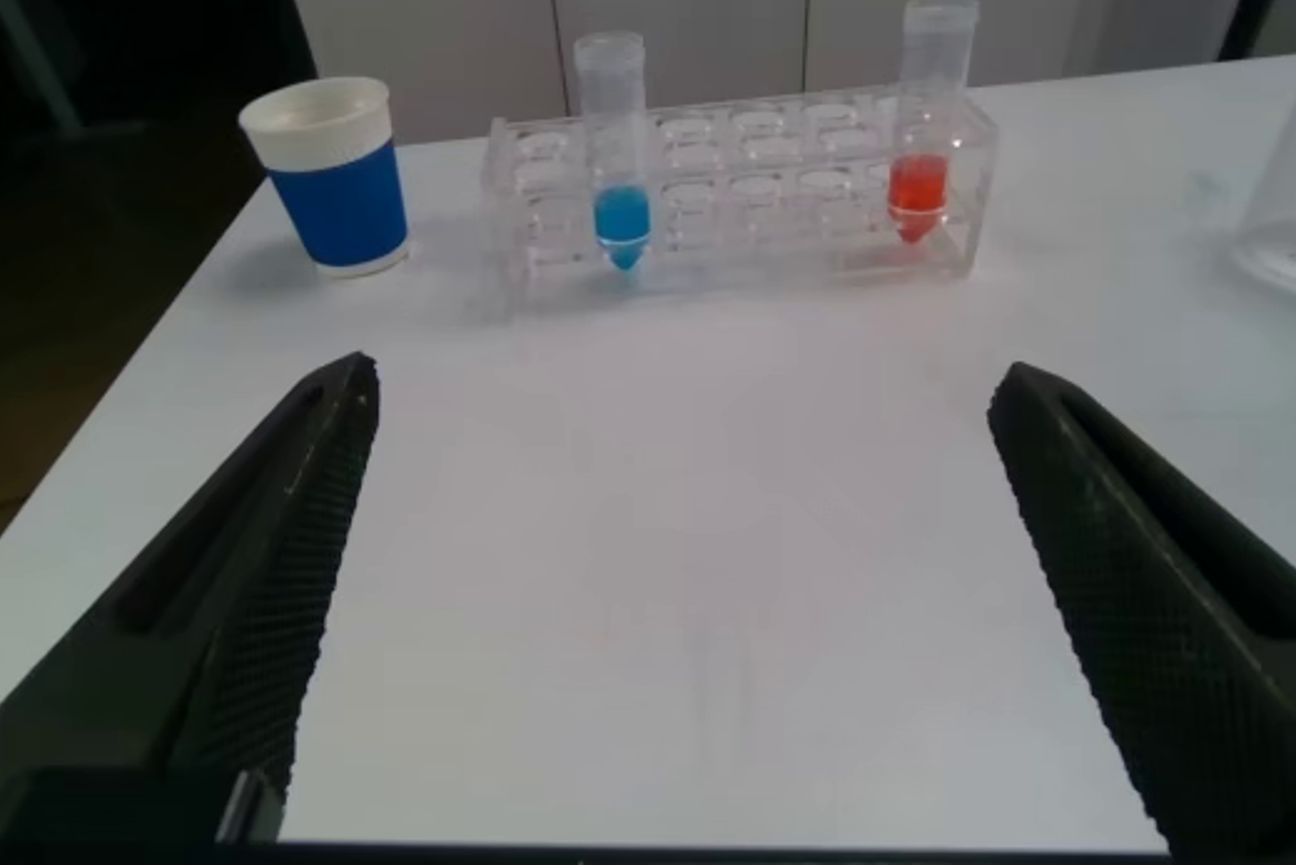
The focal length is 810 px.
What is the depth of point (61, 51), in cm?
292.6
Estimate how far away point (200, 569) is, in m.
0.080
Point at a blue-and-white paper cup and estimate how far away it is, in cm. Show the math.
Location: (332, 180)
Endpoints: (310, 83), (337, 273)
Size in pixels = sqrt((337 - 310)^2 + (273 - 83)^2) = 192 px
Real size ≈ 10.6 cm
Distance from the camera = focal length * real size / size in pixels = 810 * 10.6 / 192 = 44.7 cm
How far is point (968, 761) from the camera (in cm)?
22.2
